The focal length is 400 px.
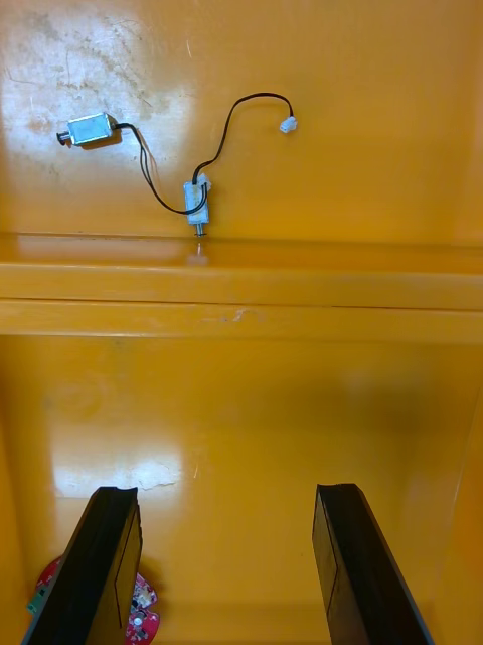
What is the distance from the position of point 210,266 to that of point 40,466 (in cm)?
19.3

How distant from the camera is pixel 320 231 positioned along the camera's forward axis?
0.715 feet

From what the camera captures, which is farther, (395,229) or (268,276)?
(395,229)

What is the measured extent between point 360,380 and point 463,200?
0.117 metres

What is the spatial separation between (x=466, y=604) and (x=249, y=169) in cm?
31.7

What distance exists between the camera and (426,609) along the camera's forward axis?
295mm

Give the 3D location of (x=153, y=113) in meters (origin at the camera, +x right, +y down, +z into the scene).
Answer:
(-0.040, -0.102, 0.201)

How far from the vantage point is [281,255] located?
0.190 meters

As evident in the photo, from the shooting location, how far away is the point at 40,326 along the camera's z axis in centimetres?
16.5

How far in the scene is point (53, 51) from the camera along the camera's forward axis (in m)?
0.193

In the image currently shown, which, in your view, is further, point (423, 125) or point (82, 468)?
point (82, 468)

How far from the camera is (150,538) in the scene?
27.4 centimetres

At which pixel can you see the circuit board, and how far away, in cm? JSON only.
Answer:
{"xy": [144, 618], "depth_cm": 27.3}

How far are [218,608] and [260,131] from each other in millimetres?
327

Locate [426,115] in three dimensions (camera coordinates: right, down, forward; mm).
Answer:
(100, -102, 202)

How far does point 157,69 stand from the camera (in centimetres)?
19.5

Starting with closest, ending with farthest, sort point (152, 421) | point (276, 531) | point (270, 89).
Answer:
point (270, 89) < point (152, 421) < point (276, 531)

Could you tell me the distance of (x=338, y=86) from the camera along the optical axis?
0.198 m
